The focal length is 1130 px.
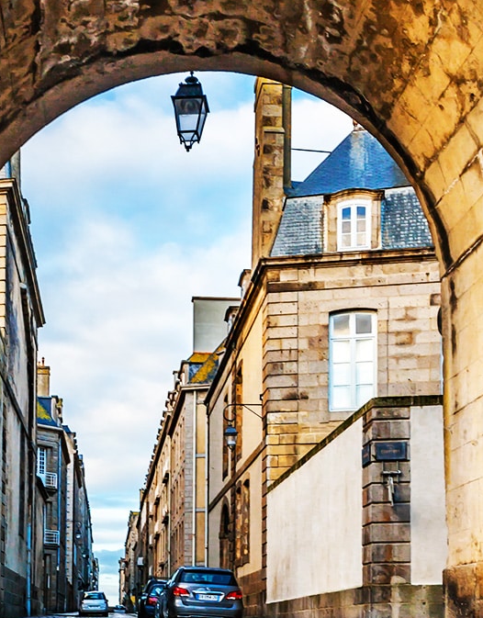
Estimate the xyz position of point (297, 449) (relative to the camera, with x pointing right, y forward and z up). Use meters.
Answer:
(1.21, 24.39, -3.05)

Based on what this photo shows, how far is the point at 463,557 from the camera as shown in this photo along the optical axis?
10.5 meters

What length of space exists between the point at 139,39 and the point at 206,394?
34.8 meters

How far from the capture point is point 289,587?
71.5 feet

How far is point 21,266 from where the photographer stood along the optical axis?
1115 inches

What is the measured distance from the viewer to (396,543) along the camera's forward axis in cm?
1490

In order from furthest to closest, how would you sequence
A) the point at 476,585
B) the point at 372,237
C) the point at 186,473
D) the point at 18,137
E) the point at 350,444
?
the point at 186,473 → the point at 372,237 → the point at 350,444 → the point at 18,137 → the point at 476,585

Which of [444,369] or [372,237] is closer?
[444,369]

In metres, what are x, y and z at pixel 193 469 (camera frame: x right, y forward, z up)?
(-1.93, 45.17, -6.45)

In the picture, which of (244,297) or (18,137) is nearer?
(18,137)

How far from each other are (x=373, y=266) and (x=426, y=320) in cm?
164

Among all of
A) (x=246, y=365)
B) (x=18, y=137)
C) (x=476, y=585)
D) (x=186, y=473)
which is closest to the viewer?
(x=476, y=585)

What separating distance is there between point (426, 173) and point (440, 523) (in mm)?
5627

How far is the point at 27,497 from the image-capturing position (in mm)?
30821

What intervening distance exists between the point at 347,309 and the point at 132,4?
14.5 m

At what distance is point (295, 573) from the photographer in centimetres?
2125

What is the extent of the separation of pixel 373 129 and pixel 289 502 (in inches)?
449

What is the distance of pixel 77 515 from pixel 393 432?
65670 mm

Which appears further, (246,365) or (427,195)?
(246,365)

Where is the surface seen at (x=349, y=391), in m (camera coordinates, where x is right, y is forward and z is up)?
(2.38, 24.78, -1.82)

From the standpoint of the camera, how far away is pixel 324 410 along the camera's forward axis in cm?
2468

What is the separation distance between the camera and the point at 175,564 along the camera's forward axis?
50.2 m

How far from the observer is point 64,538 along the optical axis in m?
54.4
